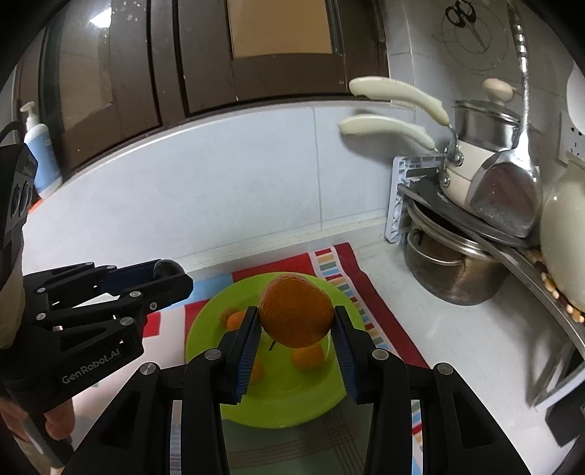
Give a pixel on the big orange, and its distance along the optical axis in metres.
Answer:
(296, 311), 0.102 metres

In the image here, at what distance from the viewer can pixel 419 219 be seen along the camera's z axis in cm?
26.9

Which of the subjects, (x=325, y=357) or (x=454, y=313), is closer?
(x=325, y=357)

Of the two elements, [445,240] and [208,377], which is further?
[445,240]

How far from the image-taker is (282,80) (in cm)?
27.8

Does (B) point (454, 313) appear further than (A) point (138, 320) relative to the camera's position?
Yes

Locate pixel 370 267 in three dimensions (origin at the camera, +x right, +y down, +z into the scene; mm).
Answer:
(124, 27, 359)

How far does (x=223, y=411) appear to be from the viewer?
181mm

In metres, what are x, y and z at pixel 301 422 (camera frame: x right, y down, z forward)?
(0.005, 0.163, 0.169)

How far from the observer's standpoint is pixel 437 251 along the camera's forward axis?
0.837ft

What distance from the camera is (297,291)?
0.351ft

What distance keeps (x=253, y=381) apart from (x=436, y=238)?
10.78 inches

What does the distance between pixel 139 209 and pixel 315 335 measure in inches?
11.96

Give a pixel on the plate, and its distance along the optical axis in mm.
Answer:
(292, 409), 185 mm

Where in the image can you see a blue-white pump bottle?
[40,154]

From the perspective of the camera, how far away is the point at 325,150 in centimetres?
30.1

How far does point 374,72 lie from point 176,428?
60.7 centimetres

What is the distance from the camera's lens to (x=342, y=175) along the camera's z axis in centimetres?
33.2

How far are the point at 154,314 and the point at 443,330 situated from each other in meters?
0.441

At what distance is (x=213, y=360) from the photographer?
7.0 centimetres
